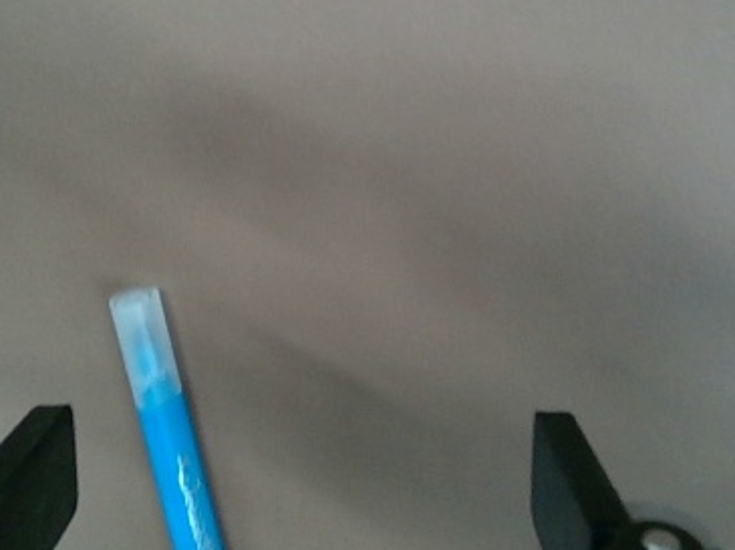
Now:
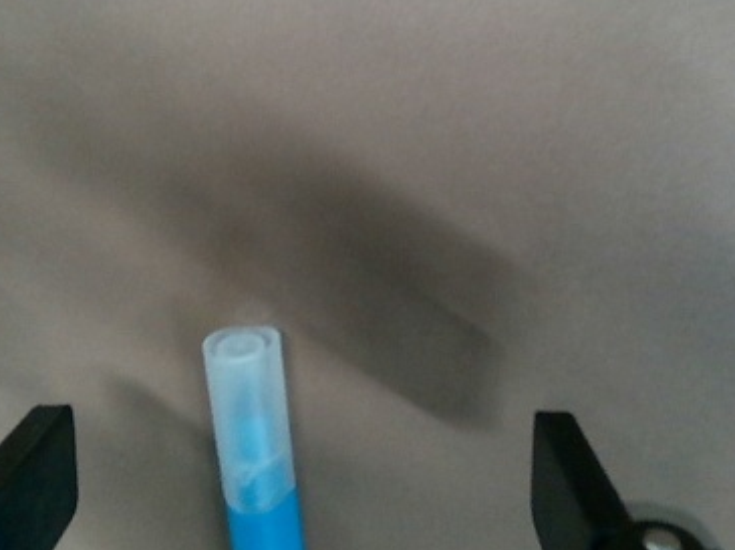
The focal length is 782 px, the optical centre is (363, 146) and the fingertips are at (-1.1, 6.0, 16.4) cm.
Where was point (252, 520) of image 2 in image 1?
[152, 415]
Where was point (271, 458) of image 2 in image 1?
[159, 372]
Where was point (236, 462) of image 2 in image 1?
[137, 376]
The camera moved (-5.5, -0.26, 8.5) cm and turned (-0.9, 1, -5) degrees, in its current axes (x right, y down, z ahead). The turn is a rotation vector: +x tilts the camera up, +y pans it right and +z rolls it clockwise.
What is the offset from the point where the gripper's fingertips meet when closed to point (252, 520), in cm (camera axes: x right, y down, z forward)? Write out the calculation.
Match in image 1: (152, 415)
Lens distortion: small
Without the rotation = (152, 415) rotated by (0.9, -1, 5) degrees = (116, 383)
Shift in y = 383 − 520 = -137 px
Pixels from centre = 383 − 146 = 237 px
Depth = (focal length × move down − pixels from centre × move ahead) / shift = (782 × (-0.26) − 237 × 8.5) / (-137) = (-203.32 − 2014.5) / (-137) = -2217.82 / (-137) = 16.2 cm
Right of the camera = (x − centre x) × depth / focal length = (252 − 363) × 16.2 / 782 = -2.3 cm
Down from the camera = (y − centre y) × depth / focal length = (520 − 146) × 16.2 / 782 = 7.7 cm
Offset = (right, down, depth) − fingertips = (-2.3, 7.7, 16.2) − (-1.1, 6.0, 16.4) = (-1.2, 1.7, -0.2) cm
Between the fingers? maybe
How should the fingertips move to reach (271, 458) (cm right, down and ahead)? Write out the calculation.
Match in image 1: (159, 372)
Lens distortion: small
Without the rotation = (159, 372) rotated by (0.9, -1, 5) degrees = (127, 341)
Shift in x = 127 − 271 = -144 px
Pixels from centre = 127 − 363 = -236 px
Depth = (focal length × move right − pixels from centre × move ahead) / shift = (782 × (-5.5) − (-236) × 8.5) / (-144) = (-4301 − (-2006)) / (-144) = -2295 / (-144) = 15.9 cm
Right of the camera = (x − centre x) × depth / focal length = (271 − 363) × 15.9 / 782 = -1.9 cm
Down from the camera = (y − centre y) × depth / focal length = (458 − 146) × 15.9 / 782 = 6.3 cm
Offset = (right, down, depth) − fingertips = (-1.9, 6.3, 15.9) − (-1.1, 6.0, 16.4) = (-0.8, 0.3, -0.5) cm
Between the fingers? yes
